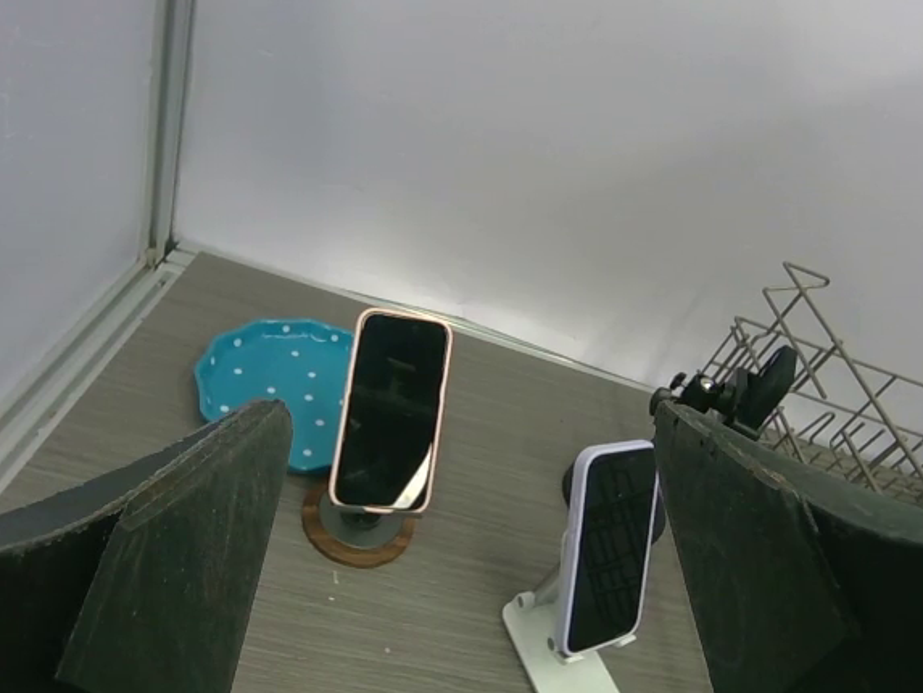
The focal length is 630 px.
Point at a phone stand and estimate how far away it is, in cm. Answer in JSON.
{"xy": [363, 540], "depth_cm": 50.6}
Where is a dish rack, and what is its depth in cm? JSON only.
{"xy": [835, 435], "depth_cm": 89.4}
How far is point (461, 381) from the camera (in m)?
0.719
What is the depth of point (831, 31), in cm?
62.4
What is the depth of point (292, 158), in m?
0.719
